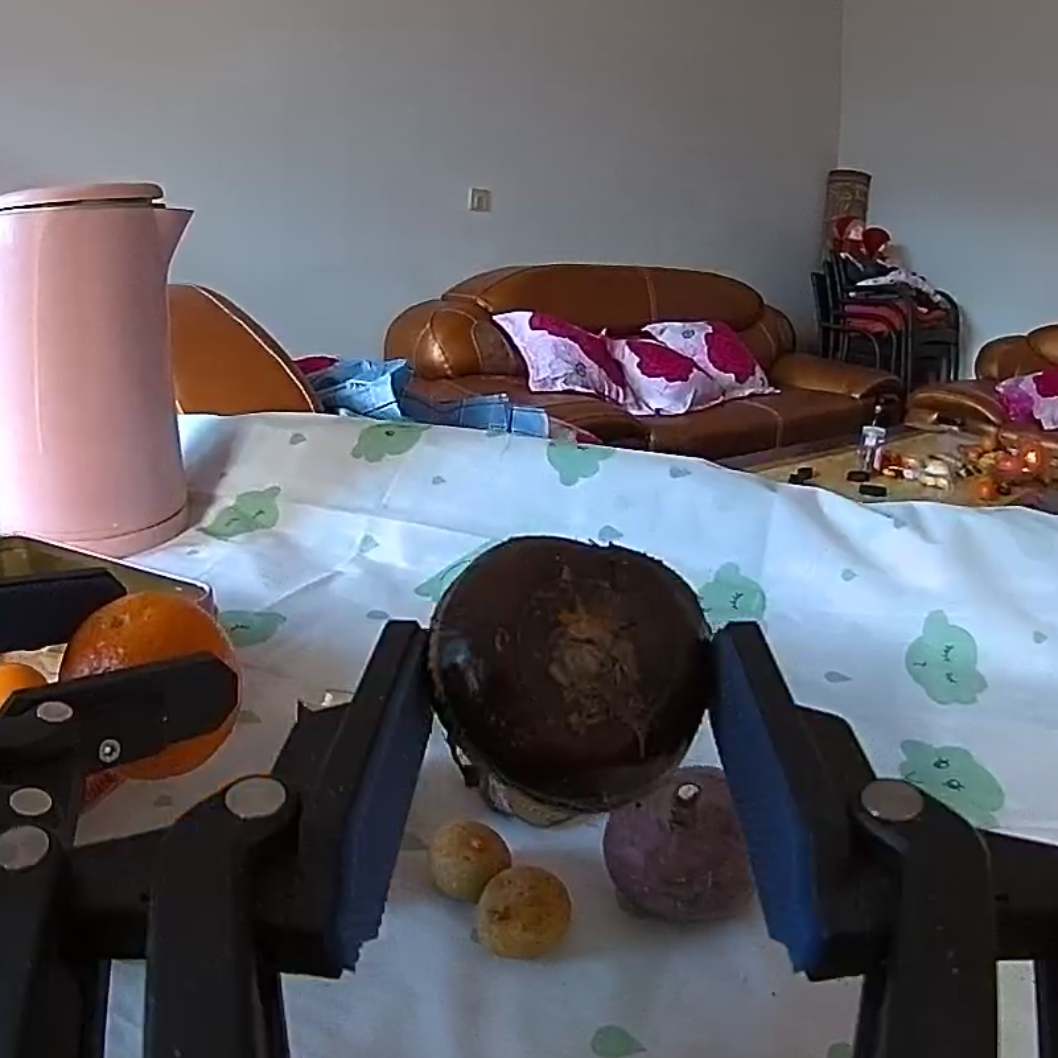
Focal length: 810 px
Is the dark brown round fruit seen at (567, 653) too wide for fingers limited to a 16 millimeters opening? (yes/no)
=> yes
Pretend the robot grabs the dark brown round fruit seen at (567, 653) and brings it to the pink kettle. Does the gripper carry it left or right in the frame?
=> left
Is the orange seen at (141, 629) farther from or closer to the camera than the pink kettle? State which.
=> closer
